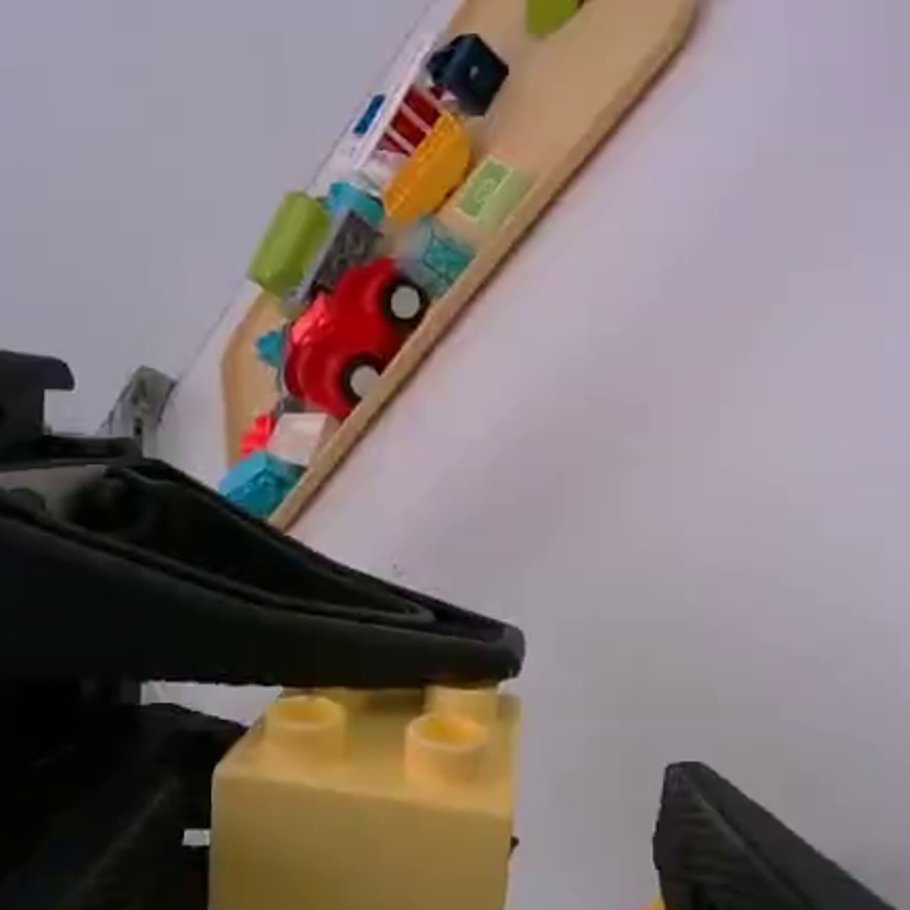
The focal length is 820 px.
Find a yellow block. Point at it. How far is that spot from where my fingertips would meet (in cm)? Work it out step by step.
Where the fingertips would meet: at (424, 812), depth ≈ 9.5 cm
Yellow block: at (358, 881), depth ≈ 8.6 cm
Ahead = object depth − fingertip depth = 8.6 − 9.5 = -0.9 cm
Right of the fingertips ≈ -0.7 cm
Down from the fingertips ≈ 0.4 cm
Total distance = √(ahead² + right² + down²) = √((-0.9)² + (-0.7)² + 0.4²) = 1.2 cm
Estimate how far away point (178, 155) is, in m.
0.70
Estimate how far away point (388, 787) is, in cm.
8.7
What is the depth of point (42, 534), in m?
0.10
